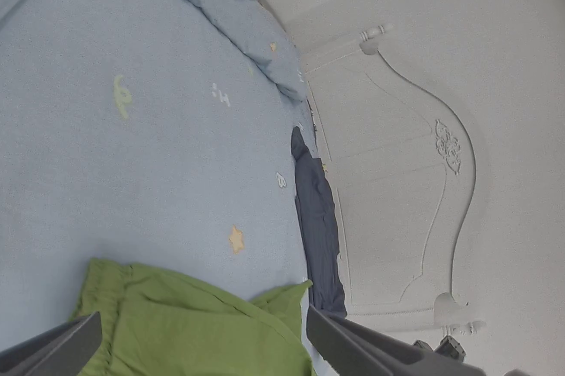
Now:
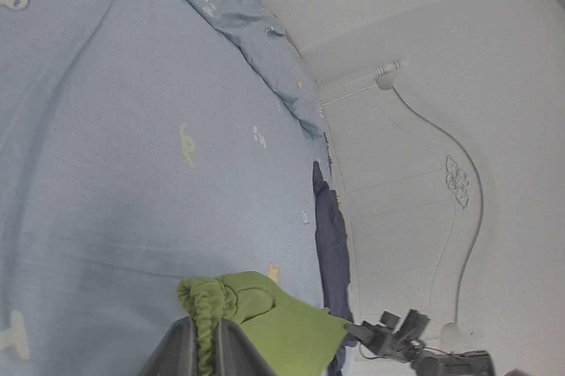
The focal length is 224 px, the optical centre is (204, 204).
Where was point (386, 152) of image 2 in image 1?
[373, 119]
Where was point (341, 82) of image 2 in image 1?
[325, 50]
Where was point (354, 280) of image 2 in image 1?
[343, 250]
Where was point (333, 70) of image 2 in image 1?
[316, 38]
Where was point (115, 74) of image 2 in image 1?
[40, 31]
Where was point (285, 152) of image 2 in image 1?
[256, 113]
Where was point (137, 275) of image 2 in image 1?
[49, 224]
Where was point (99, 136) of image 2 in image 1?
[16, 87]
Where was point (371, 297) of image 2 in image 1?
[362, 267]
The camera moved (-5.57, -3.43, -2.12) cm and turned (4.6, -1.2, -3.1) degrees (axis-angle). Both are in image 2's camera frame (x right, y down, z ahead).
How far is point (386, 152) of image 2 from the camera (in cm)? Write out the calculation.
In image 1: (373, 119)
Lens distortion: too large to triangulate
Depth by eye ~ 83.6 cm
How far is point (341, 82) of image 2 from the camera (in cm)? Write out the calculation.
In image 1: (325, 50)
Lens distortion: too large to triangulate
Depth by eye ~ 106.3 cm
